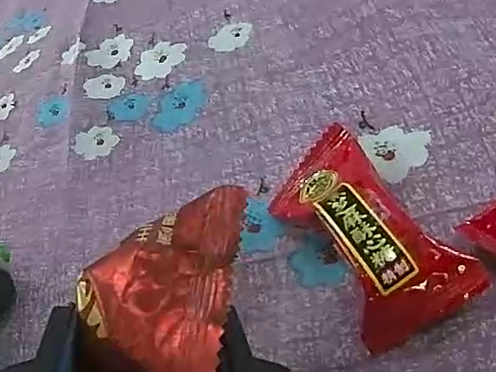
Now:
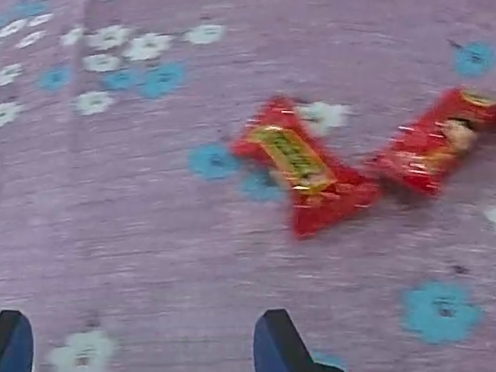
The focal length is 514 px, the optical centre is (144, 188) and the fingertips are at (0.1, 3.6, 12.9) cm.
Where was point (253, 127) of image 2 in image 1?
[302, 172]
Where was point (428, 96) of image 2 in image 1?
out of view
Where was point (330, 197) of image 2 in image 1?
[421, 290]
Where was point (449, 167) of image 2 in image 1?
out of view
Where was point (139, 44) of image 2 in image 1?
[149, 58]
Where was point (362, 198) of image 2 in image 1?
[465, 287]
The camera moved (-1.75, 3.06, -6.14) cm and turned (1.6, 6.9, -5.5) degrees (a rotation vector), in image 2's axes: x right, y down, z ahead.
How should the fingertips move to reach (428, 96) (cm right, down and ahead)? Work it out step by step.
In image 1: out of view, so can't triangulate
Depth: about 19.6 cm
Right of the camera: about 12.3 cm
Down from the camera: about -4.0 cm
From the fingertips = (right, down, depth) - fingertips = (12.3, -4.0, 19.6) - (0.1, 3.6, 12.9) = (12.2, -7.6, 6.7) cm
Would the fingertips close on that exact spot? no
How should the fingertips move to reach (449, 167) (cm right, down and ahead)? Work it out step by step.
In image 1: out of view, so can't triangulate
Depth: about 16.5 cm
Right of the camera: about 11.2 cm
Down from the camera: about -0.8 cm
From the fingertips = (right, down, depth) - fingertips = (11.2, -0.8, 16.5) - (0.1, 3.6, 12.9) = (11.1, -4.4, 3.6) cm
Would the fingertips close on that exact spot? no
